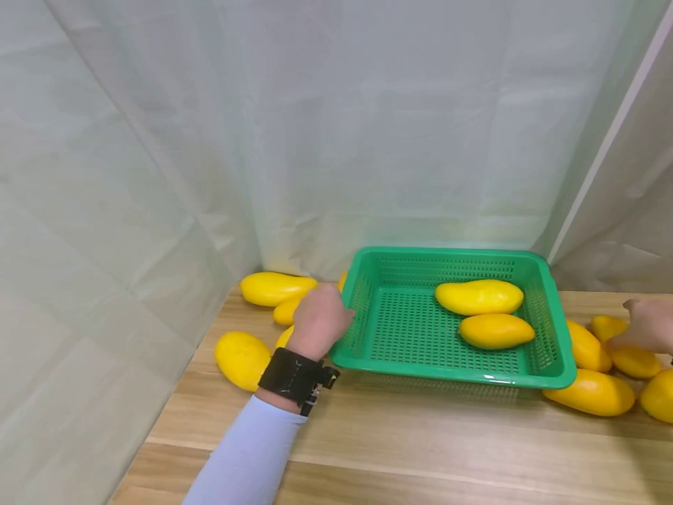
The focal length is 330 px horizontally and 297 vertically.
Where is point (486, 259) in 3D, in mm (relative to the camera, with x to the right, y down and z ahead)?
(276, 14, 581)

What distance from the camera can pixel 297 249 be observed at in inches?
26.00

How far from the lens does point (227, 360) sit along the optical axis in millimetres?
568

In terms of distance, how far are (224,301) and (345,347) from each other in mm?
344

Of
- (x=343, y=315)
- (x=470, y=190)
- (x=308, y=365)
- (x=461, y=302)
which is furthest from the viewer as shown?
(x=461, y=302)

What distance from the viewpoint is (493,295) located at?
55.9cm

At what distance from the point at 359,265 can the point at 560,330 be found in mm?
345

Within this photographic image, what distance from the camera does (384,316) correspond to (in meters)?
0.639

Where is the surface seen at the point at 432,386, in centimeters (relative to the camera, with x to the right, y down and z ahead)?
(15.8, 24.6, 53.1)

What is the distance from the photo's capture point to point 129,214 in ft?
1.741

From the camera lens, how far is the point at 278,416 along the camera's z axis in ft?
1.251

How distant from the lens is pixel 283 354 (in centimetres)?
40.7

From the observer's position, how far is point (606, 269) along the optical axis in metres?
0.551

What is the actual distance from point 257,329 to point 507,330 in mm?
461

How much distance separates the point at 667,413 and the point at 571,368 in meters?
0.156

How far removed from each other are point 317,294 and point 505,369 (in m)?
0.345

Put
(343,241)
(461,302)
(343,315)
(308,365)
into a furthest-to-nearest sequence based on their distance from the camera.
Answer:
(343,241)
(461,302)
(343,315)
(308,365)

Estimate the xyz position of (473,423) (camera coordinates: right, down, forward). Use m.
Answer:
(0.206, 0.285, 0.476)

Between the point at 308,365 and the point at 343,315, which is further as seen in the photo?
the point at 343,315

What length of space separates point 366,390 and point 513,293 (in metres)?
0.319

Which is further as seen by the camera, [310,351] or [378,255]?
[378,255]

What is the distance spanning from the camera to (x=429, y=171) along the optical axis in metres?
0.485
